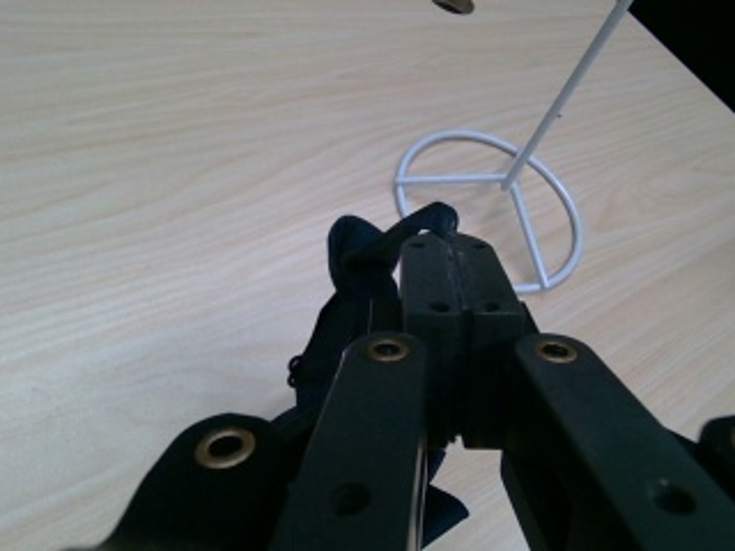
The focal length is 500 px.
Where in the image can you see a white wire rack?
[490, 200]

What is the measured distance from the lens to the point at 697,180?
1.383 ft

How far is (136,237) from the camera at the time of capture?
0.267 m

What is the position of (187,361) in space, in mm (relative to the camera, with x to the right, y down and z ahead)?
(-83, 40, 238)

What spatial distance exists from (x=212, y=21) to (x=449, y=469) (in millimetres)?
344

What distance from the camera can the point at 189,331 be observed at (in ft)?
0.808

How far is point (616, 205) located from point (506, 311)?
1.123 feet

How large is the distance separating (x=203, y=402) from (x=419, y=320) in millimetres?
174

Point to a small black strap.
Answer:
(366,258)

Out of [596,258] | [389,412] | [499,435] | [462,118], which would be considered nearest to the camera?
[389,412]

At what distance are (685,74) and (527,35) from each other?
203mm

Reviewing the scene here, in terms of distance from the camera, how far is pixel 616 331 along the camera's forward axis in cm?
30.9

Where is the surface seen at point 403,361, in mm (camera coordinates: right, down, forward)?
(5, 13, 73)

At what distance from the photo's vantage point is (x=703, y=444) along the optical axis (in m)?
0.058

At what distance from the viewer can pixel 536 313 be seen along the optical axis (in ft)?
0.984

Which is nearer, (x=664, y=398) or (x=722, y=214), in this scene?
(x=664, y=398)

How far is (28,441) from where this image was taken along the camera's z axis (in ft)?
0.684

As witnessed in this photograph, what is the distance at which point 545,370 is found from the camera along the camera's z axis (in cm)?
7.0

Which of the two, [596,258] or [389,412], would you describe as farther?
[596,258]
